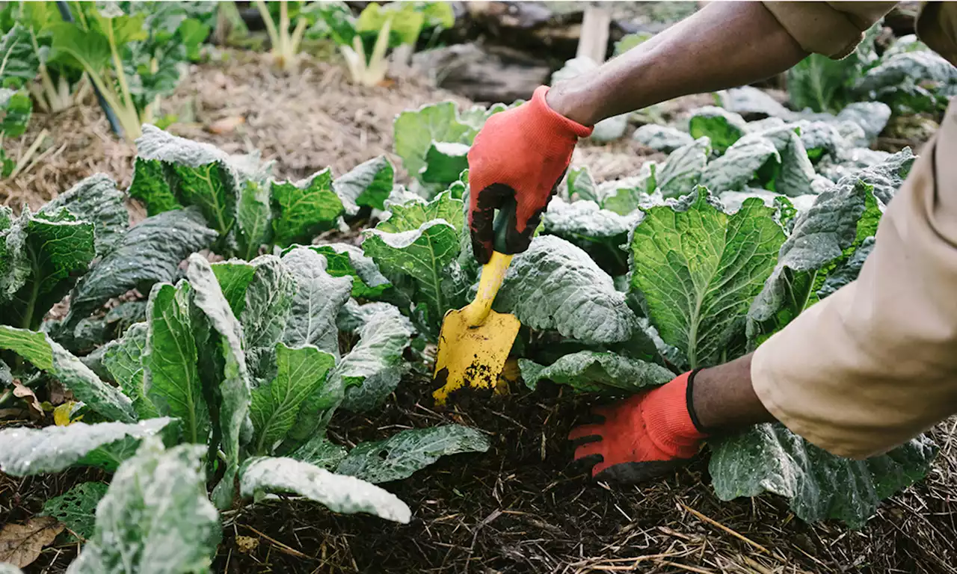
Query: I'd like to know the width of the yellow trowel at pixel (478, 328). I need it in meters.
Result: 0.064 m
Query: Do you think the red glove at pixel (517, 170) or the crinkled green leaf at pixel (224, 368) is closer to the camera?
Result: The crinkled green leaf
